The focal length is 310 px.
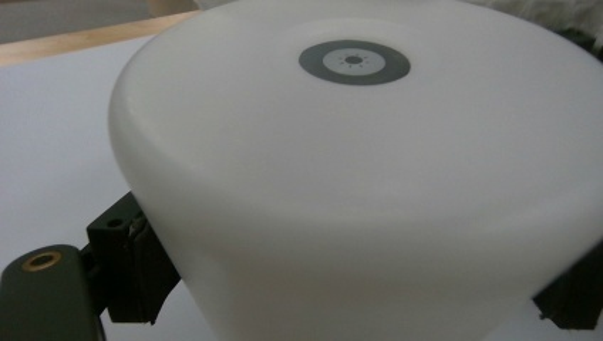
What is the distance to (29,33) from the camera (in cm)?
130.6

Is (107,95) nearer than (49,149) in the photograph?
No

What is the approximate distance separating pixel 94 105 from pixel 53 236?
0.131 metres

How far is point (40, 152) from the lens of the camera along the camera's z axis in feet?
0.701

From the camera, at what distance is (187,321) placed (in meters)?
0.153

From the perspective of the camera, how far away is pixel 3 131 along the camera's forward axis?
0.729 ft

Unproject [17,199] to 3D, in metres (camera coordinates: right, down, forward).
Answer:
(-0.171, 0.018, 0.185)

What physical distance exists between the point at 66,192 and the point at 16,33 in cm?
158.8

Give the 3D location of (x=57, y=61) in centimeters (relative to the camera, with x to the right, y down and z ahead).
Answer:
(-23.7, -10.6, 29.8)

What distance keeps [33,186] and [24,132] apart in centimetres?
6.0

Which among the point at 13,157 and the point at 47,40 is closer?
the point at 13,157

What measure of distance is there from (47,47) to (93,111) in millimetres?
167

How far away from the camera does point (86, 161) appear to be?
0.215 m

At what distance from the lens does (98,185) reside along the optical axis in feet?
0.664

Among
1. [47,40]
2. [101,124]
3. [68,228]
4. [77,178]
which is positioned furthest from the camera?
[47,40]

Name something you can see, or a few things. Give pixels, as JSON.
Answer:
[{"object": "cylinder", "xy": [356, 176]}]

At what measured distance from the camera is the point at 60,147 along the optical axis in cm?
22.1

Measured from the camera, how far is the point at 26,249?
0.165 meters
